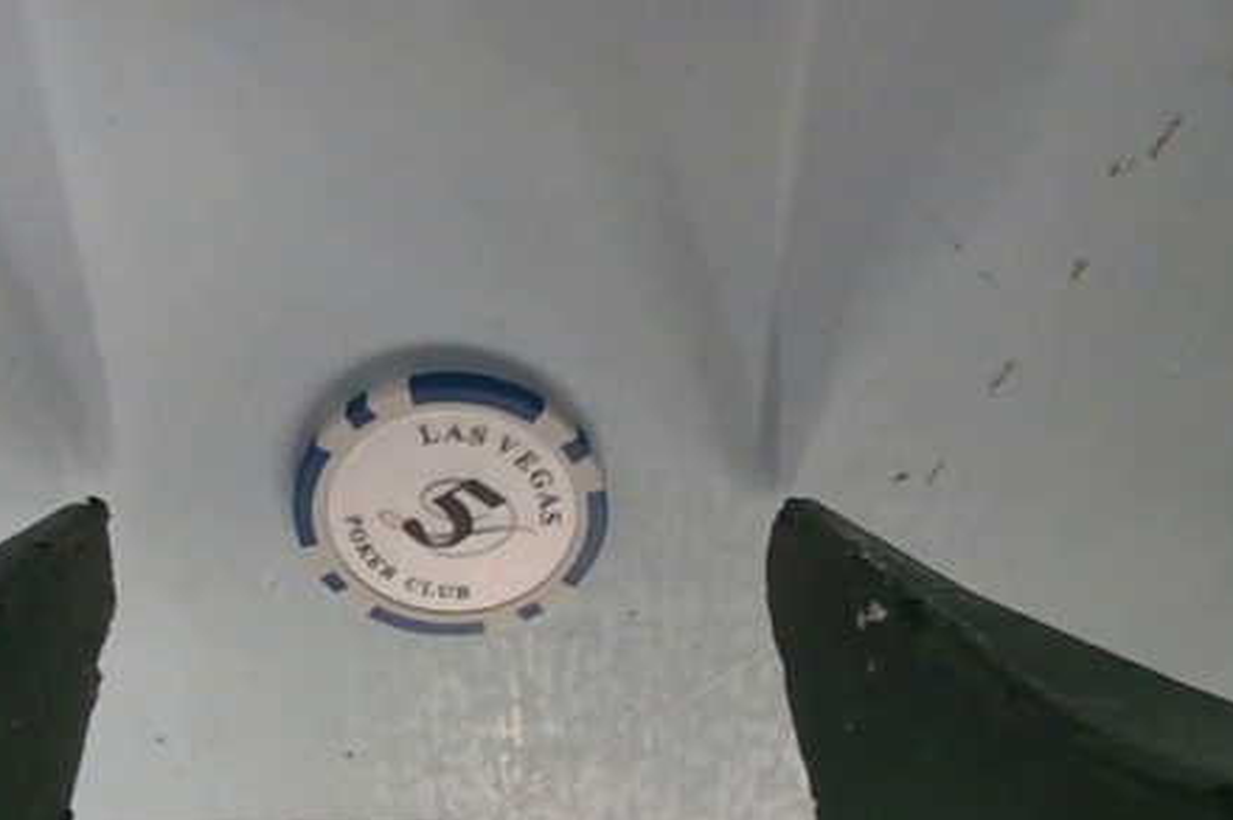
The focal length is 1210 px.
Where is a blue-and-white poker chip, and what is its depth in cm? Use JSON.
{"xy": [450, 506], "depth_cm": 15.6}
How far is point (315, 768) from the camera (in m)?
0.181
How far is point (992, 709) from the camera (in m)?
0.088
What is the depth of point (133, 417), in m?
0.150
